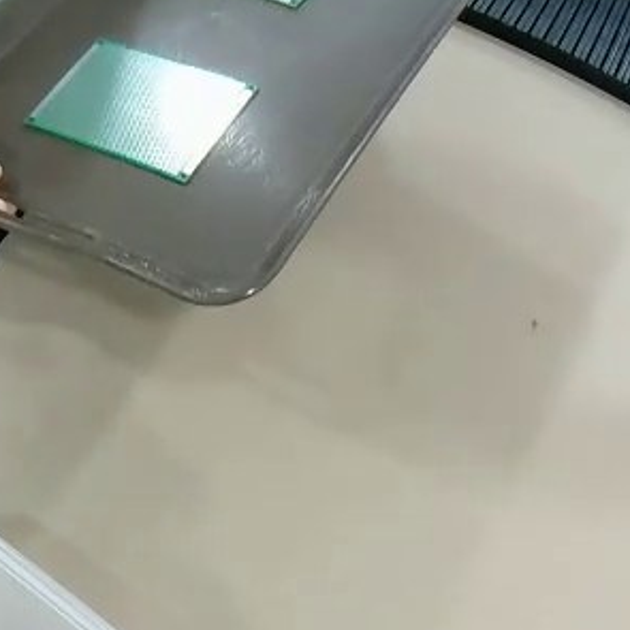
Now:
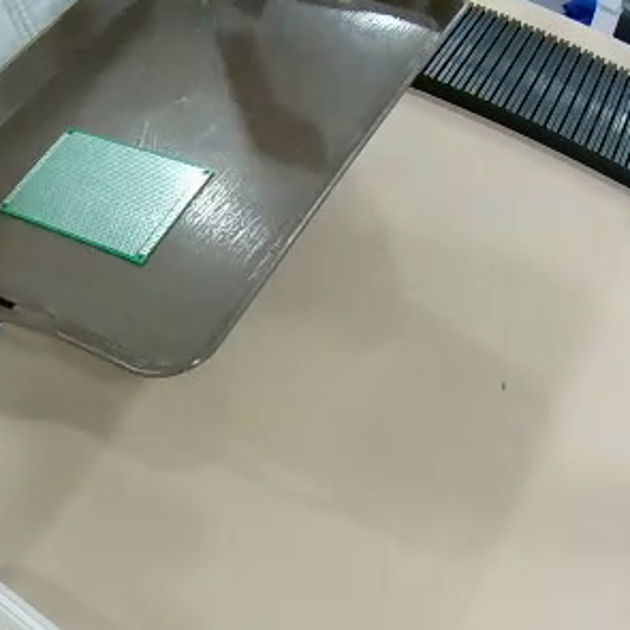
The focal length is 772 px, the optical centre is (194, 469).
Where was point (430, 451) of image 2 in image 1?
[456, 391]
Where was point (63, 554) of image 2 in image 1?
[62, 501]
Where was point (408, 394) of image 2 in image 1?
[433, 329]
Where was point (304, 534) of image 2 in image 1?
[322, 480]
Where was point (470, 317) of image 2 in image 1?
[498, 250]
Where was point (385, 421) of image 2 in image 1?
[408, 359]
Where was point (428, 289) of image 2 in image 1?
[452, 219]
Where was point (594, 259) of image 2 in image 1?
[626, 194]
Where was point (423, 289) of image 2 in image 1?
[448, 219]
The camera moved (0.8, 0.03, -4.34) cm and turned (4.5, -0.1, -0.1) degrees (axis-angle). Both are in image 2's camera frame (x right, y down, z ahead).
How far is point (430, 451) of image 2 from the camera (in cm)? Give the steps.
Same point in image 1: (456, 391)
Lens distortion: too large to triangulate
Depth by eye ≈ 58.9 cm
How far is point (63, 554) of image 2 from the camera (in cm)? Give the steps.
Same point in image 1: (62, 501)
Lens distortion: small
With the camera's turn undone = (62, 501) rotated by (-4.5, 0.1, 0.1) degrees = (62, 562)
Parallax in y = 562 − 554 = 8 px, too small to triangulate
Depth by eye ≈ 58.4 cm
